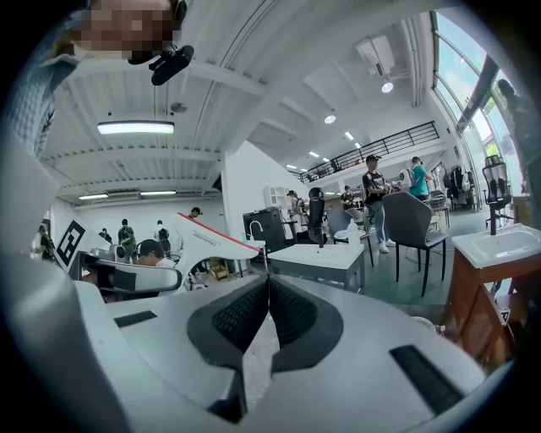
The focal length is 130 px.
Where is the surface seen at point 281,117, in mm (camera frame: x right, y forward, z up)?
(472, 5169, 4427)

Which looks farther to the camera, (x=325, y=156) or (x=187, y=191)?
(x=325, y=156)

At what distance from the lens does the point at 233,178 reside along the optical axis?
8.067ft

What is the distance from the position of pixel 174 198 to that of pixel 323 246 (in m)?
5.034

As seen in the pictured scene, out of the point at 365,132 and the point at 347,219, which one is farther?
the point at 365,132

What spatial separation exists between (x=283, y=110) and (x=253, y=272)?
6179 millimetres

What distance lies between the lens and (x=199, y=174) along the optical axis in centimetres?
362.0

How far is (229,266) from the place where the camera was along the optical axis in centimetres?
256.8

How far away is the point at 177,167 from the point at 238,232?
2550 millimetres

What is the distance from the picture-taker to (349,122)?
4.593 meters

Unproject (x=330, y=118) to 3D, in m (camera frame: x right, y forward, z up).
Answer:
(2.511, 4.360, 3.935)

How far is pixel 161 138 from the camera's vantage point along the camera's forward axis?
68.79 inches

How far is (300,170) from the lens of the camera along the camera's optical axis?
311.42 inches

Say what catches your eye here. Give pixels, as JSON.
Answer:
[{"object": "strip light", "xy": [136, 127]}]

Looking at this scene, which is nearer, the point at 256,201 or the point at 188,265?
the point at 188,265

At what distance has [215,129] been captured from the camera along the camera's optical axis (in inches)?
78.91

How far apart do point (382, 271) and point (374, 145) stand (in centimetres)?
563.9

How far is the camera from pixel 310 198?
161.1 centimetres
